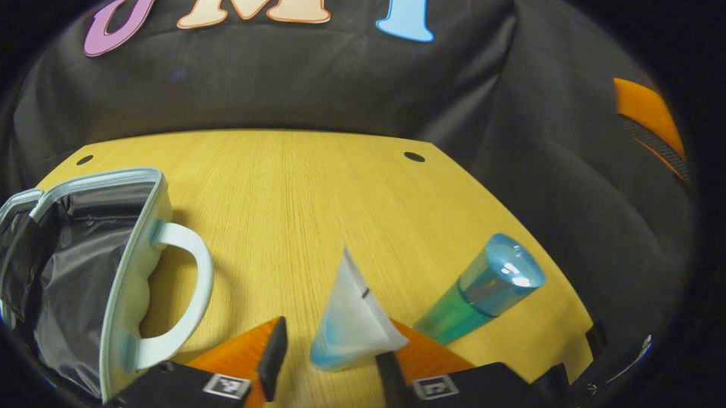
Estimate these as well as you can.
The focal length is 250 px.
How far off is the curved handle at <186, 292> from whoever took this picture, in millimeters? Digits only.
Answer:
166
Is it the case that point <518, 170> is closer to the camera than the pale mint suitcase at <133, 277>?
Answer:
No.
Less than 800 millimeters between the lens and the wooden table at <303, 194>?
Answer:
Yes.
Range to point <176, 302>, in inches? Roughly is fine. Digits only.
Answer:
6
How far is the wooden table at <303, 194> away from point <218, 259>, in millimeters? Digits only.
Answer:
169
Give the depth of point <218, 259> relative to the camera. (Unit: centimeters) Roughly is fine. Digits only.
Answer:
21
